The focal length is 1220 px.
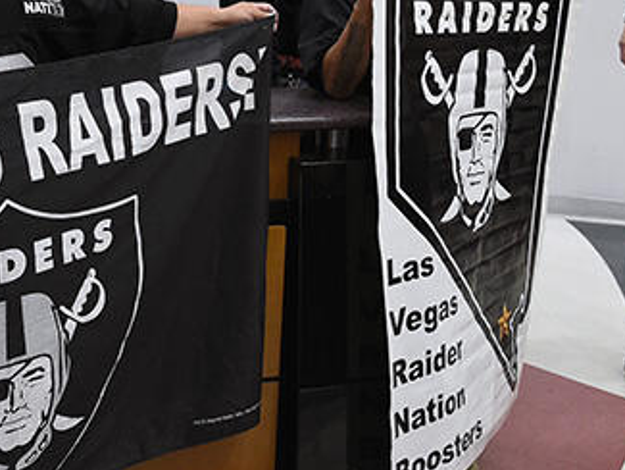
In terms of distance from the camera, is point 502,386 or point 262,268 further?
point 502,386

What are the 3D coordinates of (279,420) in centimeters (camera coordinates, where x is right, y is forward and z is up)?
(-7, 263, -39)

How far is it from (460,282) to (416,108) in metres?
0.41

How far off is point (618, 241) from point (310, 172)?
10.3 feet

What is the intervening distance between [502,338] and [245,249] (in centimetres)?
73

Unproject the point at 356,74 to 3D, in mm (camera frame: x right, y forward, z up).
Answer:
(89, 2483, 326)

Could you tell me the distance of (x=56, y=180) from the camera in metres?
2.04

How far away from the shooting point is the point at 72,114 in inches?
81.0

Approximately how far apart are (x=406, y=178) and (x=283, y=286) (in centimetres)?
37

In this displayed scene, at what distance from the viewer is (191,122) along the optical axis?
224 cm

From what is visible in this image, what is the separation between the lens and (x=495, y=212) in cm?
268

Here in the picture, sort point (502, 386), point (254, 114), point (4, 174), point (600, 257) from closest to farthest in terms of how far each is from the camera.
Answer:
point (4, 174), point (254, 114), point (502, 386), point (600, 257)

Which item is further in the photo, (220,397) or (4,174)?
(220,397)

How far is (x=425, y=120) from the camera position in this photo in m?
2.41

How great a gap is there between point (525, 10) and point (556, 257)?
2.54 metres

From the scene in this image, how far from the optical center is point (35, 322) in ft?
6.75

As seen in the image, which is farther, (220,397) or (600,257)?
(600,257)

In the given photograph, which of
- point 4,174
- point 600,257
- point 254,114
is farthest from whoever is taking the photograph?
point 600,257

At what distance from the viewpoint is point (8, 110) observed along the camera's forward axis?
1.98m

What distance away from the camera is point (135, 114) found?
2.15 m

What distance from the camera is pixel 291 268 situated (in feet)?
8.35

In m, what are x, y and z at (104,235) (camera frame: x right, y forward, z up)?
(-0.37, 2.13, 0.00)

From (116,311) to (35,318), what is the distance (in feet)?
0.59
